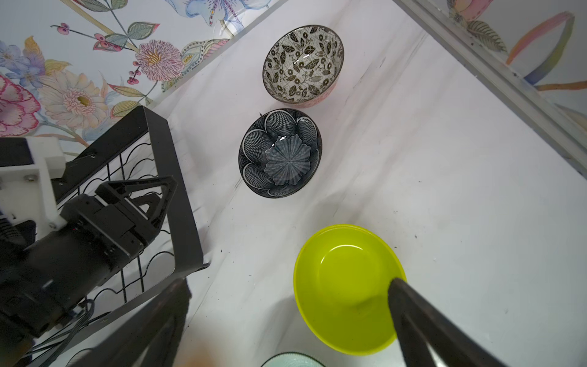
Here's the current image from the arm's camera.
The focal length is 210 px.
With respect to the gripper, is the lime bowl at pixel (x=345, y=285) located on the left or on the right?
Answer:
right
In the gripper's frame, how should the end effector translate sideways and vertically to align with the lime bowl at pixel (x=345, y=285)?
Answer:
7.5cm right, then 13.5cm down
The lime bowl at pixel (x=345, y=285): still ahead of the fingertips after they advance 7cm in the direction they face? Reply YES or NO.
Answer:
YES
